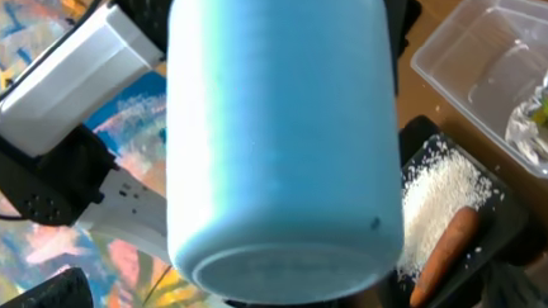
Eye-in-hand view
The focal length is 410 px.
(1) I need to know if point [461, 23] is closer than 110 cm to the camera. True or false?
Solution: true
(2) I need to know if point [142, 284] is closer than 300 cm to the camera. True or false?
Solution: true
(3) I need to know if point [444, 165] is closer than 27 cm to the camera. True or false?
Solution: false
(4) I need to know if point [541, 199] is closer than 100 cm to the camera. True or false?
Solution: true
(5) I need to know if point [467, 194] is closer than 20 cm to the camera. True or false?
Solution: false
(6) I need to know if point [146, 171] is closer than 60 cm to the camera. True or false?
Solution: false
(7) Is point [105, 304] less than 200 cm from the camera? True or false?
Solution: true
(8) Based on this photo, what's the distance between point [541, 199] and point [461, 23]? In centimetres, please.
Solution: 26.6 cm
